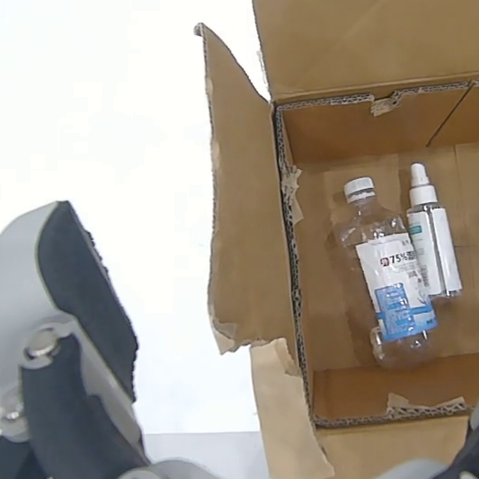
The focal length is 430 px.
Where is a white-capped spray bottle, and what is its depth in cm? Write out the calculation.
Pixel: (428, 220)
Edges: (415, 164), (444, 295)
Span in pixels = √((444 - 415)² + (295 - 164)²) = 134 px
Real span ≈ 13.6 cm
Depth = focal length · real span / span in pixels = 430 · 13.6 / 134 = 43.6 cm
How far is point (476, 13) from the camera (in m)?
0.278
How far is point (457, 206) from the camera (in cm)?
45.8
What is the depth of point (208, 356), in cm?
45.3
